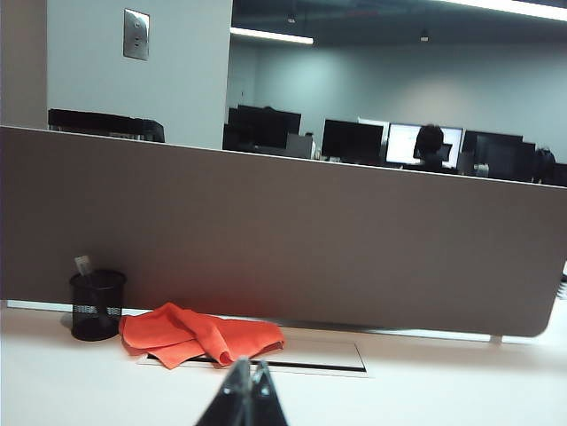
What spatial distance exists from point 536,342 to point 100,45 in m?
2.037

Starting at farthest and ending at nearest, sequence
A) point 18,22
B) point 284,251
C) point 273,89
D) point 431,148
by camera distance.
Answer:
point 273,89 > point 431,148 > point 18,22 > point 284,251

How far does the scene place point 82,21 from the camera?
5.923 ft

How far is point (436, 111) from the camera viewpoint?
18.342ft

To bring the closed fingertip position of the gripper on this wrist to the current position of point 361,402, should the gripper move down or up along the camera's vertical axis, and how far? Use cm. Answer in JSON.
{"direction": "down", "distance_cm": 24.7}

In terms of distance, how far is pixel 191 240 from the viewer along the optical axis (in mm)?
746

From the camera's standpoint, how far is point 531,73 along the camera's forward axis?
5.029m

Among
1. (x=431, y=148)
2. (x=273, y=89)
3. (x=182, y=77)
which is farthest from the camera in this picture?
(x=273, y=89)

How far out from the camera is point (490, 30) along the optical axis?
17.031 ft

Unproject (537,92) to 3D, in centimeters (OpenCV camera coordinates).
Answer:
(304.6, -150.0, 499.7)

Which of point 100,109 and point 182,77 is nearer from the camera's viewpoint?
point 100,109

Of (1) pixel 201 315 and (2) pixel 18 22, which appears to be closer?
(1) pixel 201 315

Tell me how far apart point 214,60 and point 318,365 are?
2.049 metres

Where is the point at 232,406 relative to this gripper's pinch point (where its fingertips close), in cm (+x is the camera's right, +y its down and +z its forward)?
(-0.2, 0.0, -1.5)

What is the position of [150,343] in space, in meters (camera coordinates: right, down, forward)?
(-0.239, 0.220, 0.685)

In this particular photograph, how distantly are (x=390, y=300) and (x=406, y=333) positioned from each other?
105 millimetres

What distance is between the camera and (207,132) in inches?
94.88

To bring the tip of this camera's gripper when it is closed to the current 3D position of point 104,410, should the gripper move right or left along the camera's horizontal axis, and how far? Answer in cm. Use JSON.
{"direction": "left", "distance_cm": 23.8}

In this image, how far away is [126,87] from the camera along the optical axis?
6.604 ft

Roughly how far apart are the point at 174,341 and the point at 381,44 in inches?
226.92

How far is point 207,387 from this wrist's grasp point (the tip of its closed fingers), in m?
0.569

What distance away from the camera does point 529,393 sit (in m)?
0.684

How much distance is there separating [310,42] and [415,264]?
563.0 cm

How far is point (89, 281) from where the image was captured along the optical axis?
70.4 centimetres

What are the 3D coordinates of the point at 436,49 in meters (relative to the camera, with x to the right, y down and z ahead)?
(1.977, -2.243, 5.506)

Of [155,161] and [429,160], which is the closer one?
[155,161]

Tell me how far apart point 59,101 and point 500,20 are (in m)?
5.325
